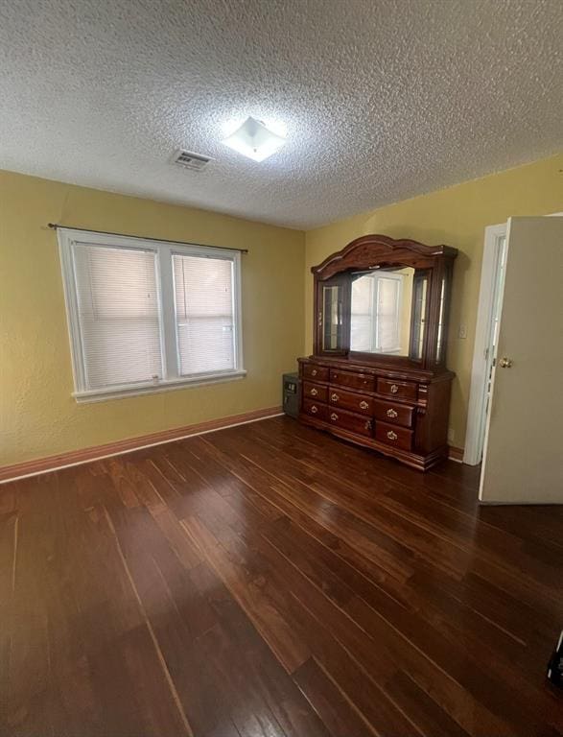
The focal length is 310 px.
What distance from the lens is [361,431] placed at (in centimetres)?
311

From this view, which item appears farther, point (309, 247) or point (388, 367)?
point (309, 247)

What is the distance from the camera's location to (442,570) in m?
1.63

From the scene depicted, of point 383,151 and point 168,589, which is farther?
point 383,151

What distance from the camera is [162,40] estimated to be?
4.04 feet

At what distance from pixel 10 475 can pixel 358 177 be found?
376cm

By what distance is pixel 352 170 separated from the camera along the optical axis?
2.36 m

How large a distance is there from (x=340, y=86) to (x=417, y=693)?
8.33 feet

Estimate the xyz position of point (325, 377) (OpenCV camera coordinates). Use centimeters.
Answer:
(50, 10, 347)

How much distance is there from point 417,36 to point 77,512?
10.4ft

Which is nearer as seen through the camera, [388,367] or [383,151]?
[383,151]

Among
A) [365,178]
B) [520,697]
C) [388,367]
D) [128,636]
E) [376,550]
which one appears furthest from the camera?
[388,367]

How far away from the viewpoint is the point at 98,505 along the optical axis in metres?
2.22

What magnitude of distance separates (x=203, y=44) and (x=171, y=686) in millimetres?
2476

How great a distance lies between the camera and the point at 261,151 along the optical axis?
189cm

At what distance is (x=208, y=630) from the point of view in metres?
1.33

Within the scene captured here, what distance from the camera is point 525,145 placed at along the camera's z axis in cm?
200

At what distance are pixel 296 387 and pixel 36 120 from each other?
3.13 metres

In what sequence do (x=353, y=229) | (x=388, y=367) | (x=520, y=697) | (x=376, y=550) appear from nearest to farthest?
(x=520, y=697) → (x=376, y=550) → (x=388, y=367) → (x=353, y=229)

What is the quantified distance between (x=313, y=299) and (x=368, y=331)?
33.8 inches

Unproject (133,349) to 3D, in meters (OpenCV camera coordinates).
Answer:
(-1.48, -0.19, 3.08)

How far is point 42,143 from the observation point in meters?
1.98

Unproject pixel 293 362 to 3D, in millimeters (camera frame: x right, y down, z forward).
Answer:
(161, -87, 4312)
